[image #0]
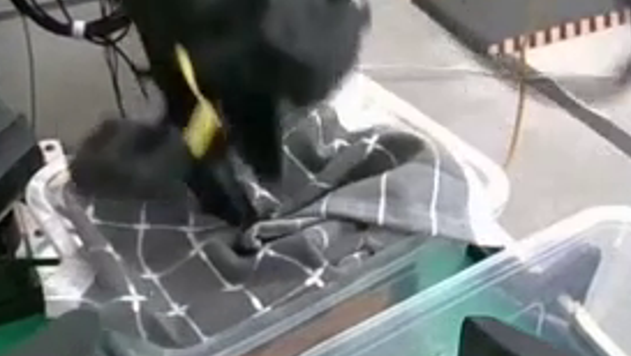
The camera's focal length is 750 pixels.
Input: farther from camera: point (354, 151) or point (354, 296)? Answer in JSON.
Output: {"result": "point (354, 151)"}
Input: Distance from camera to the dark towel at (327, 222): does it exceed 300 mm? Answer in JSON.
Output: {"result": true}
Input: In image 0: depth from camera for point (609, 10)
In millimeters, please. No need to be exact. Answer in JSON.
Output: {"result_mm": 2871}
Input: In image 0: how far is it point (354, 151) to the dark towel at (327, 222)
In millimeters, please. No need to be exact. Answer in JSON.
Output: {"result_mm": 66}
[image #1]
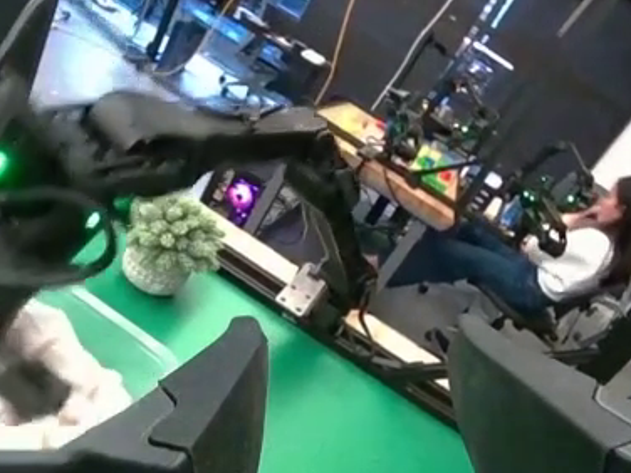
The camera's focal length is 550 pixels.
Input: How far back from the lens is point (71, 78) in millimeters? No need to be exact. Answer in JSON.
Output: {"result_mm": 3436}
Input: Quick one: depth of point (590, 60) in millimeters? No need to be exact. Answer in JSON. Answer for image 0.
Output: {"result_mm": 2584}
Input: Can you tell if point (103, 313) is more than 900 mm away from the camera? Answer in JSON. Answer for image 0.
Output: {"result": false}
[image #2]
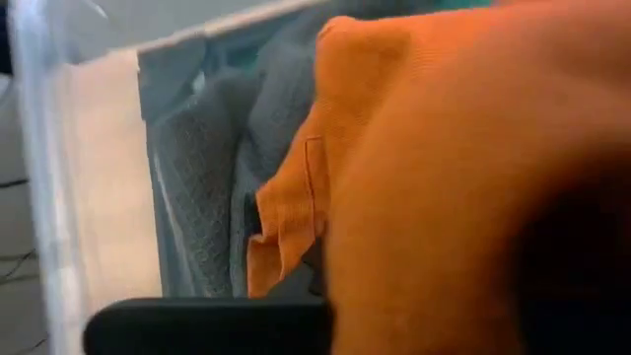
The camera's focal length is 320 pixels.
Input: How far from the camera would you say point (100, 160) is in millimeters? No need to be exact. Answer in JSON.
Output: {"result_mm": 273}
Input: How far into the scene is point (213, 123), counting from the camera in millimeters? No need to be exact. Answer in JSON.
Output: {"result_mm": 206}
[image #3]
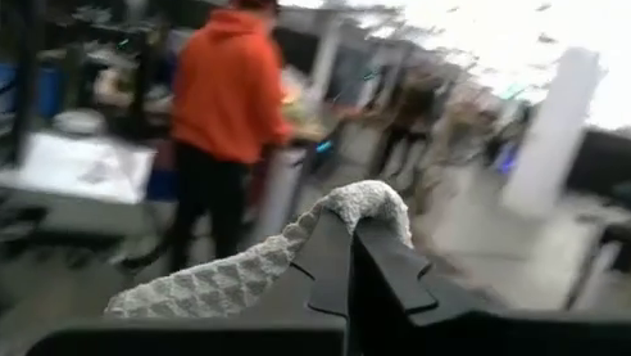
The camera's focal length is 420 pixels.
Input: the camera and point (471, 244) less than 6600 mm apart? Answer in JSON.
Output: {"result": true}
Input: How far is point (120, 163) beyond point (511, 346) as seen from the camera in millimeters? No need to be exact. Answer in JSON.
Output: {"result_mm": 1030}
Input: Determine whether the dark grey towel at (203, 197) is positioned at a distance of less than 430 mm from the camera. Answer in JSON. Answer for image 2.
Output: {"result": true}
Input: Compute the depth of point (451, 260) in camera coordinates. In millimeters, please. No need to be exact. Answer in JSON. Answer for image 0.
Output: {"result_mm": 441}
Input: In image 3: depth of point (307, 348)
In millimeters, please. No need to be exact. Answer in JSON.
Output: {"result_mm": 34}
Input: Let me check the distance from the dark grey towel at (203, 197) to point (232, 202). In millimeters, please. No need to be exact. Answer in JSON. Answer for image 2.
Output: {"result_mm": 19}
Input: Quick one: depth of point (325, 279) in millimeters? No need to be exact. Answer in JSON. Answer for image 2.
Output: {"result_mm": 65}
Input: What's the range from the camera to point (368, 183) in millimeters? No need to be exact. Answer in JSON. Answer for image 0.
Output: {"result_mm": 458}
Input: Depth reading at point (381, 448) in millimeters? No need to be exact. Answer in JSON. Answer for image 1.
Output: {"result_mm": 724}
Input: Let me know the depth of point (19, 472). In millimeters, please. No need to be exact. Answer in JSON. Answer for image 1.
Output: {"result_mm": 34}
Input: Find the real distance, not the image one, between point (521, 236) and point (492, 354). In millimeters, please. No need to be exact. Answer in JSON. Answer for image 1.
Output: {"result_mm": 2437}
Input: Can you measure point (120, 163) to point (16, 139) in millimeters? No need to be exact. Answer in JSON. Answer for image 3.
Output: {"result_mm": 264}
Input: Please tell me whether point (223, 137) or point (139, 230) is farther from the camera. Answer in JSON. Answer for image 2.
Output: {"result": "point (139, 230)"}
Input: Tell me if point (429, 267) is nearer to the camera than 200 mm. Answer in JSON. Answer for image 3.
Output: {"result": true}
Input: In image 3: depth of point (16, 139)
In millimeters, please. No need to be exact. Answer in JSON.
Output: {"result_mm": 833}
